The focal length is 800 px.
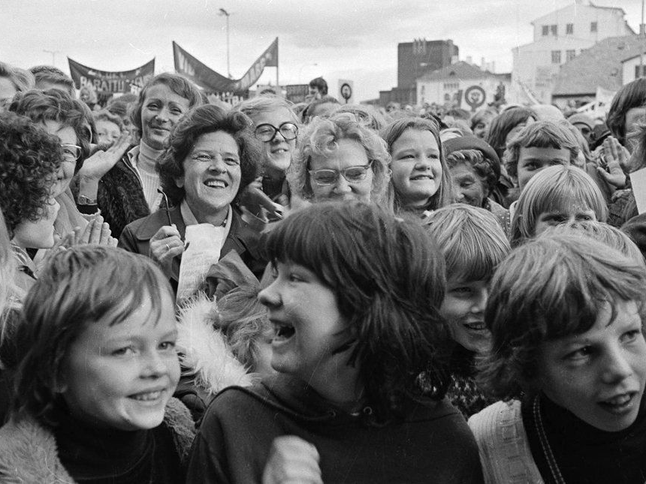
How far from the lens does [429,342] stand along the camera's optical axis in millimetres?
2138

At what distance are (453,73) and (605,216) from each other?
1647cm

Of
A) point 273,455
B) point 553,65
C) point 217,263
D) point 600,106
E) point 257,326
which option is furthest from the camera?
point 553,65

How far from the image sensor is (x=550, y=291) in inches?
81.9

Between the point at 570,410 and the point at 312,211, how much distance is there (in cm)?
86

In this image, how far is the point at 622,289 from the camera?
208 centimetres

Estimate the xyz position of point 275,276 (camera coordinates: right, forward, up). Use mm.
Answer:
(-148, 2491, -107)

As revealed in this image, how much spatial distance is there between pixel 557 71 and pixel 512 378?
23477 millimetres

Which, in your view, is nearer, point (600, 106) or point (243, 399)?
point (243, 399)

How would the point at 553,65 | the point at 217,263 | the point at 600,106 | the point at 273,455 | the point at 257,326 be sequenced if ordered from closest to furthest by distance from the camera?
the point at 273,455 → the point at 257,326 → the point at 217,263 → the point at 600,106 → the point at 553,65

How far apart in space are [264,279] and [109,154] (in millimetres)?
2105

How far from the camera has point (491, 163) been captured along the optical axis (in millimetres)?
4752

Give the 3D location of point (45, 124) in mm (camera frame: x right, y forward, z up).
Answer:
(-1250, 3598, 528)

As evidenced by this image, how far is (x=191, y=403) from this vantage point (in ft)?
8.13

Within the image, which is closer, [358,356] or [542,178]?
[358,356]

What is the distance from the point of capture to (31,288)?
2.11m

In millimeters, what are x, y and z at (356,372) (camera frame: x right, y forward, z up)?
(88, 2106, -343)

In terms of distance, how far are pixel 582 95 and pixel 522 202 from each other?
93.3 ft

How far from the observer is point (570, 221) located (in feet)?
9.50

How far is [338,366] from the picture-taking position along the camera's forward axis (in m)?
2.07

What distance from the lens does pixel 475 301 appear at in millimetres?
2745

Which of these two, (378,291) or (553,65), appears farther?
(553,65)

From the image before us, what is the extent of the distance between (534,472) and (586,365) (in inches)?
12.6
